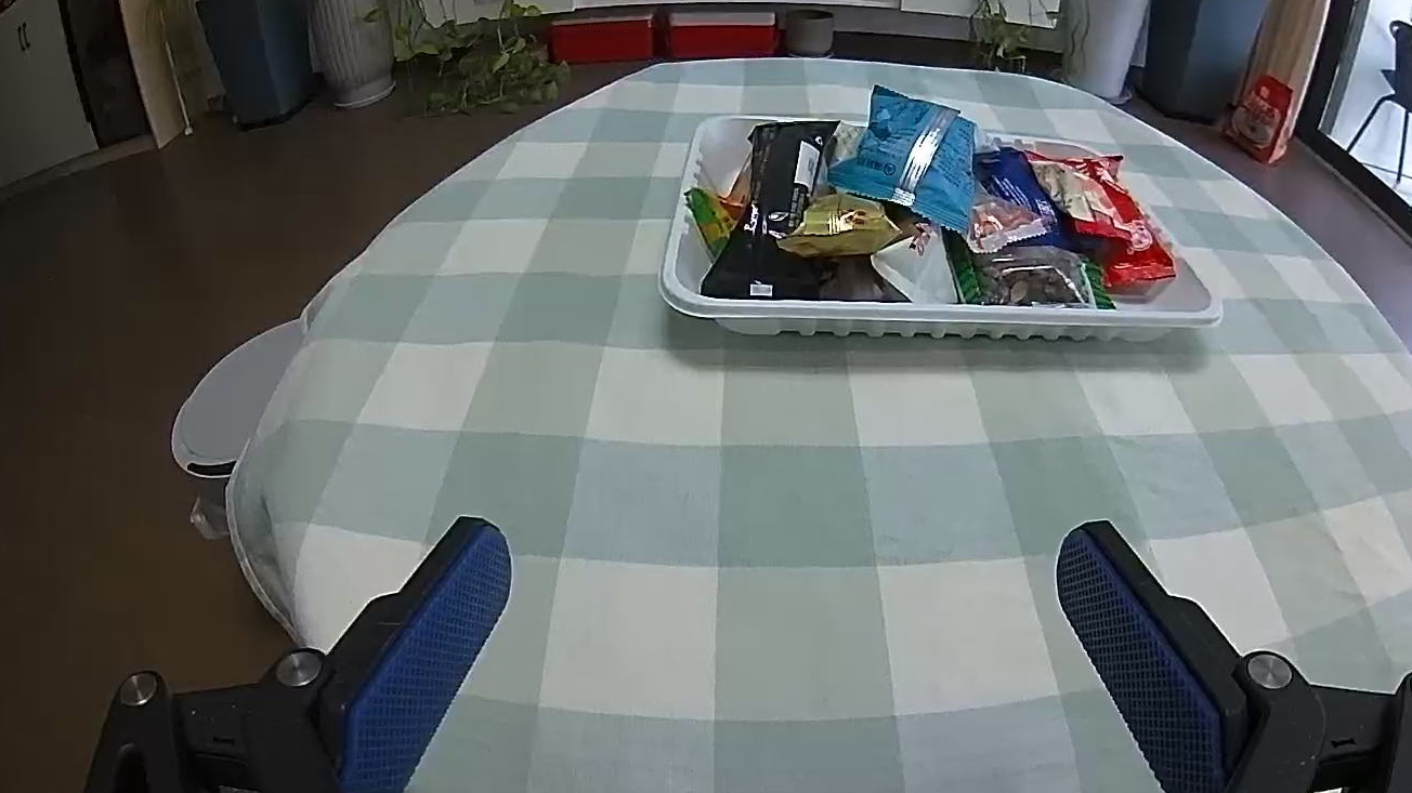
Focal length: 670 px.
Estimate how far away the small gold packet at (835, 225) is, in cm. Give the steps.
True size ≈ 4.3 cm
Edges: (797, 225), (898, 225)
Size in the image = 898 - 797 = 101 px
Depth = focal length * true size / size in the image = 670 * 4.3 / 101 = 28.5 cm
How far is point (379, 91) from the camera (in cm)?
182.9
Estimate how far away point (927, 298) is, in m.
0.29
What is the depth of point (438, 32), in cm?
173.7
